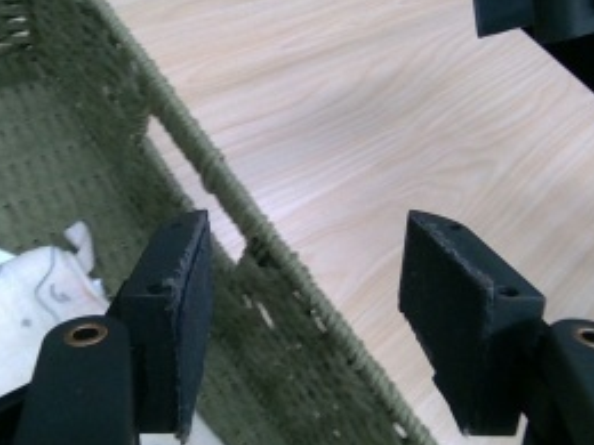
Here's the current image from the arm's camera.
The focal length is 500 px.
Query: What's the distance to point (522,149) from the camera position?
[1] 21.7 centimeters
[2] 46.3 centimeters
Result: 2
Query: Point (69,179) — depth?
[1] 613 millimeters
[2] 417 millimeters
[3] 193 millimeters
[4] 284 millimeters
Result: 4
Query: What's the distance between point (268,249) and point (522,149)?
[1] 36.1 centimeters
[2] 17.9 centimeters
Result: 1
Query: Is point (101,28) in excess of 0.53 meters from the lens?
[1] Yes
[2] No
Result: 2
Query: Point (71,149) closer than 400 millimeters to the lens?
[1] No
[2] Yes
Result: 2
